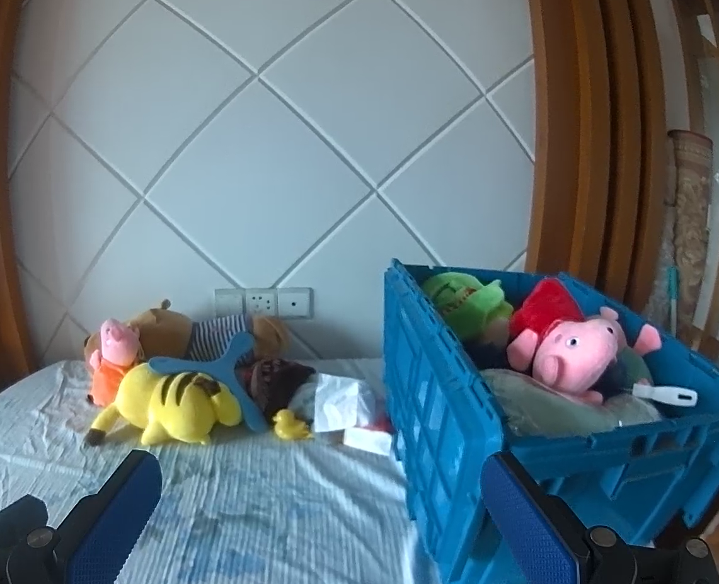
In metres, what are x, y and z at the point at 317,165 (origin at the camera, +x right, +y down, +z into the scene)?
(-0.100, -0.323, 0.945)

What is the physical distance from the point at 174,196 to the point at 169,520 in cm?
76.4

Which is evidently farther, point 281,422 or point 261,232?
point 261,232

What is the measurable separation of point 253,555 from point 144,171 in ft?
2.98

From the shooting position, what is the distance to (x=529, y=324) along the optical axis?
483mm

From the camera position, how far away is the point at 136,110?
81.2 centimetres

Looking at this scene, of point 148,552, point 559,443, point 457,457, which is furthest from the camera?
point 148,552

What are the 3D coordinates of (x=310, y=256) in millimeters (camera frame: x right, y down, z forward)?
(-127, -93, 1008)

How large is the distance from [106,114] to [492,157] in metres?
1.05

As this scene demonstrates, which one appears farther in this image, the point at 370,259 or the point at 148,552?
the point at 370,259

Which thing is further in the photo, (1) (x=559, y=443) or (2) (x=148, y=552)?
(2) (x=148, y=552)

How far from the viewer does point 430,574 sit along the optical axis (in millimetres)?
410

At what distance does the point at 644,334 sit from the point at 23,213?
1498mm

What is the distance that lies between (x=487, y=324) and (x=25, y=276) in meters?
1.24

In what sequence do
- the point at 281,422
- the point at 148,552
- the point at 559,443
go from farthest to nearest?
the point at 281,422 → the point at 148,552 → the point at 559,443

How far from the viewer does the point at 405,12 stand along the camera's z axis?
855 millimetres

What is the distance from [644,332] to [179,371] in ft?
2.72

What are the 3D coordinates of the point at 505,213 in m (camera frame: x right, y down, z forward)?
(0.423, -0.235, 1.059)

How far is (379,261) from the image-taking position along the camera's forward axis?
3.417 ft

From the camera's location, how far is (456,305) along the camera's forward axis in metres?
0.67

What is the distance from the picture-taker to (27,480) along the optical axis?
443 millimetres

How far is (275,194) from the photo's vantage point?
3.109 feet

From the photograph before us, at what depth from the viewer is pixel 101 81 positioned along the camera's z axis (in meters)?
0.76
